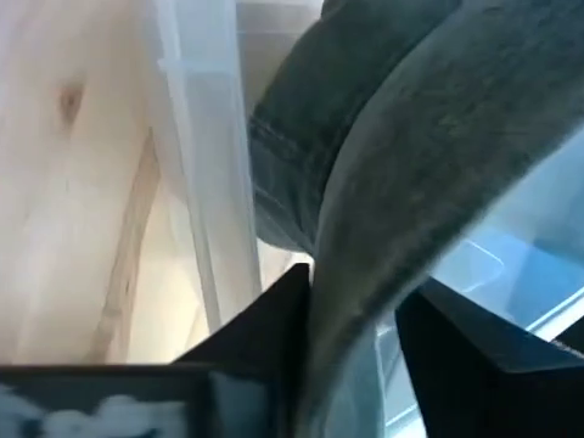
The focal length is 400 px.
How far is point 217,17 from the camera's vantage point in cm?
20.1

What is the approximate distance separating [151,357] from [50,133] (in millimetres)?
142

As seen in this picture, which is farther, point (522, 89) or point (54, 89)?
point (54, 89)

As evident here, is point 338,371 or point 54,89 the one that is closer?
point 338,371

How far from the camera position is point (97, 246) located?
0.21 meters

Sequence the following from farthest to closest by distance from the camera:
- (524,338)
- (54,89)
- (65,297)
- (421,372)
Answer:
(65,297) → (54,89) → (421,372) → (524,338)

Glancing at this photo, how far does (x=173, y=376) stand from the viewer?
3.5 cm

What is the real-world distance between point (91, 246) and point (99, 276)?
1.8 centimetres

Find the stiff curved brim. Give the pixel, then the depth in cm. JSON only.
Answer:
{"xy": [354, 243], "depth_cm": 8.5}

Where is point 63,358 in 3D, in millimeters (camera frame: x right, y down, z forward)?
(-124, 76, 225)

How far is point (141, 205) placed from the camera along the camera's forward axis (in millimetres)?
220

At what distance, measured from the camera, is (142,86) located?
0.20 meters

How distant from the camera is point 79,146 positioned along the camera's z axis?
19.6 centimetres

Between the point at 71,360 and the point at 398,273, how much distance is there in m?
0.22

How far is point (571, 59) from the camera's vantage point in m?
0.07

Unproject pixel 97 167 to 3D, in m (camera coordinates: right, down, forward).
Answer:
(-0.096, -0.026, 0.203)

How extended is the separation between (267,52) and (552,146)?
0.19 metres

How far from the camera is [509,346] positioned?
6.0cm
